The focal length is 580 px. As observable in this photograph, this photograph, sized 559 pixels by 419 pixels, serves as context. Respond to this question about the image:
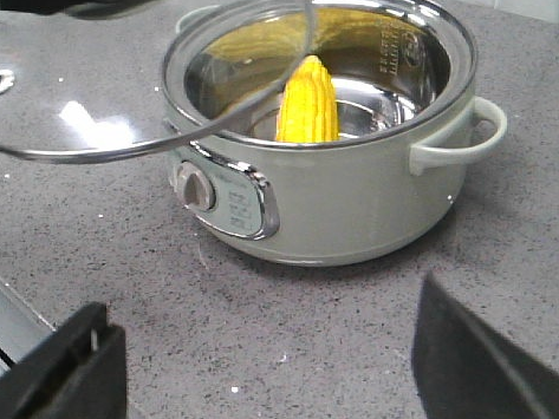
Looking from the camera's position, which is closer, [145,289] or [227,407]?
[227,407]

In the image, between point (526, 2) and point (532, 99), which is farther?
point (526, 2)

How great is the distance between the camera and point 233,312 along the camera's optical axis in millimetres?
441

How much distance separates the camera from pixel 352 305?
0.438m

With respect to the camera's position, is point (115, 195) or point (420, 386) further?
point (115, 195)

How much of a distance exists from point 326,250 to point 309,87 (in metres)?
0.145

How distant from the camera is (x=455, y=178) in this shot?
17.02 inches

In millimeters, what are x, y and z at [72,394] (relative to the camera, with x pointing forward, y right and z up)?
(90, -32, -28)

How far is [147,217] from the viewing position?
52.0 centimetres

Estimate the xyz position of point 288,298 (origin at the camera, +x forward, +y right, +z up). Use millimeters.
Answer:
(447, 7, -67)

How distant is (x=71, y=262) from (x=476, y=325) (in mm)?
442

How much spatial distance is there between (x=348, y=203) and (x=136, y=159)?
27.2 cm

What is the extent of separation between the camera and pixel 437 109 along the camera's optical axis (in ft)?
1.245

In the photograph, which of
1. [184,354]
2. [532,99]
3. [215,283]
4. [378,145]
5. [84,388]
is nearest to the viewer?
[84,388]

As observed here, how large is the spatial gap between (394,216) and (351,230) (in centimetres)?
3.1

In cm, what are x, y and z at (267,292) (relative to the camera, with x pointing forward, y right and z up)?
(45.2, -0.9, -6.4)

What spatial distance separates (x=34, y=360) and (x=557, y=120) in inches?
23.01

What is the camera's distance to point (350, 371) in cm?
40.0

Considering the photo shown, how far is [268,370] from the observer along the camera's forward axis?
0.405 m

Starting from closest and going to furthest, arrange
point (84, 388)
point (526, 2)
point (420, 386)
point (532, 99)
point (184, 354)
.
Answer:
point (84, 388)
point (420, 386)
point (184, 354)
point (532, 99)
point (526, 2)

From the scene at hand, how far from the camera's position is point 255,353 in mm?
415

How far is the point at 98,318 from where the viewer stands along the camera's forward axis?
0.103 meters

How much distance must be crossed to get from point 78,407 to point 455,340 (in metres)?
0.061
